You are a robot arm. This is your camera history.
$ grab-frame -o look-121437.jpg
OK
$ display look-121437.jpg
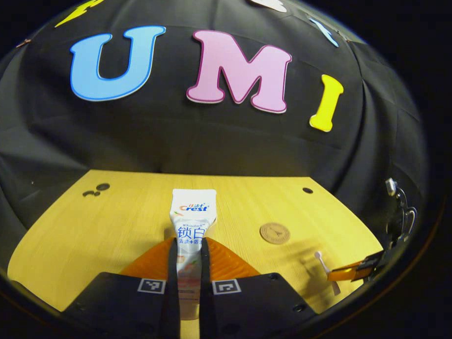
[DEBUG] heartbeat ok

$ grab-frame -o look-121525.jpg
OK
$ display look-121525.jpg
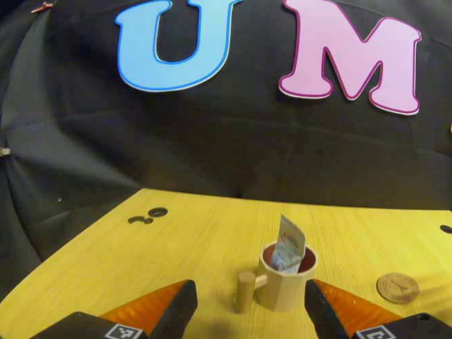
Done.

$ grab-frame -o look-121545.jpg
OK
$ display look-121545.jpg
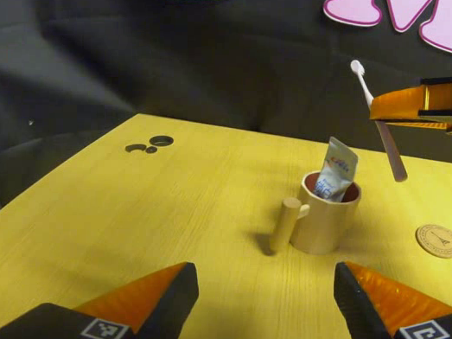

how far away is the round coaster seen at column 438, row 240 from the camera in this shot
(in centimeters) 33 centimetres.
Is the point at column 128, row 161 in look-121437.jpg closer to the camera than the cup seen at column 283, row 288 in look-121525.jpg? No.
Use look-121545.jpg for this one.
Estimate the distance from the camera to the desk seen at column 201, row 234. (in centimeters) 37 centimetres.
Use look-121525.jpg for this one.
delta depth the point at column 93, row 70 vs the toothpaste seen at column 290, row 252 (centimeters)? 26 centimetres.
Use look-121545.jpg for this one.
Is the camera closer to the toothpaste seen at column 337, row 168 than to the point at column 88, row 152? Yes.
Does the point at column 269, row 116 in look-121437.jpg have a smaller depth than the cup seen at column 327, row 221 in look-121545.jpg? No.
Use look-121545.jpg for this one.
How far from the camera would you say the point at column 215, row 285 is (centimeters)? 30 centimetres.
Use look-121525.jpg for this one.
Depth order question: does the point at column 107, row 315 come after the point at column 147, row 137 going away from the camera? No.
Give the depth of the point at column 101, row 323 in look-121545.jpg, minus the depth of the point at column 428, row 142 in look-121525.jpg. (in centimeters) -30 centimetres.
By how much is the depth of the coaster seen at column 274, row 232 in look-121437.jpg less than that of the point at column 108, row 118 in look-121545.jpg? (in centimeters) 30 centimetres.
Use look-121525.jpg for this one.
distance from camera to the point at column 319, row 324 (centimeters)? 8 centimetres.
